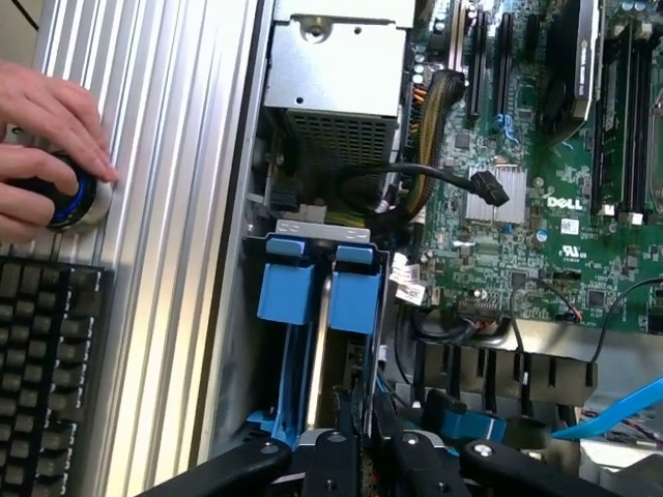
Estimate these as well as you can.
I'm wondering how far the keyboard at column 42, row 362 is from the disk at column 350, row 300. In mm, please.

284 mm

I'm wondering how far the surface at column 180, row 252 is from the surface at column 592, row 148. In mm, please.

355 mm

I'm wondering how far the surface at column 457, row 288 is from the surface at column 420, row 125. In mm, please.

133 mm

I'm wondering how far the surface at column 637, row 182 is from the surface at column 459, row 276. In mm, please.

151 mm

Find the distance between the keyboard at column 42, row 362 and the camera. In mm, please.

324 mm

Report the depth value at the disk at column 350, row 300. In mm, please.

187 mm

Depth reading at the surface at column 457, row 288? In mm, please.

319 mm

What is the distance between the camera and the surface at column 637, row 182? In mm, please.

306 mm

